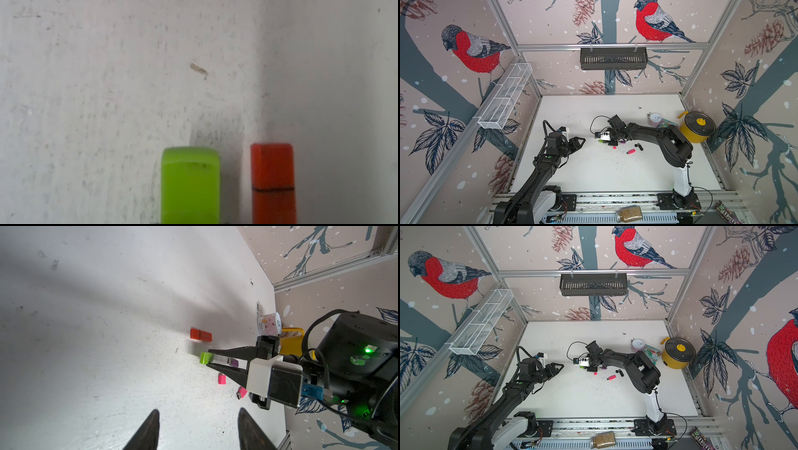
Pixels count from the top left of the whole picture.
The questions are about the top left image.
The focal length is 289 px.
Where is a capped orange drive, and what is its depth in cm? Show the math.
Location: (274, 221)
Opposite edges: (252, 223), (296, 221)
Size in pixels = sqrt((296 - 252)^2 + (223 - 221)^2) = 44 px
Actual size: about 1.8 cm
Distance = focal length * actual size / size in pixels = 289 * 1.8 / 44 = 11.8 cm
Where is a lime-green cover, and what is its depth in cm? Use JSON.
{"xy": [191, 221], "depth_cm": 8.9}
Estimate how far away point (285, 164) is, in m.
0.118
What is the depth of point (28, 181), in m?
0.102
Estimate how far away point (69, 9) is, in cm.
11.3
